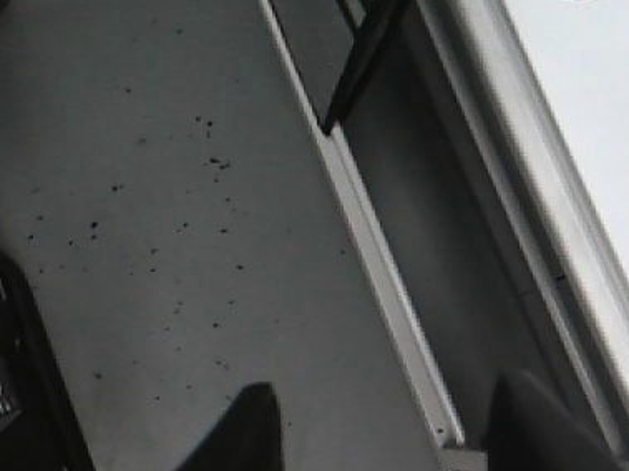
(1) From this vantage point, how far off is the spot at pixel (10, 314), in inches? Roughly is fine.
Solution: 39 in.
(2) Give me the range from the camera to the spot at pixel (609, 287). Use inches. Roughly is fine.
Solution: 12 in.
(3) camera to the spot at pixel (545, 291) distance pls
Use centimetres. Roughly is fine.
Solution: 44 cm.
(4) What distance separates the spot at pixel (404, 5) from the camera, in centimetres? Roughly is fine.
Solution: 50 cm.
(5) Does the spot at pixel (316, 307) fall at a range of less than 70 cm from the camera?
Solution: No.
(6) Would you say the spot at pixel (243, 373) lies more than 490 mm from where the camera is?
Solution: Yes.
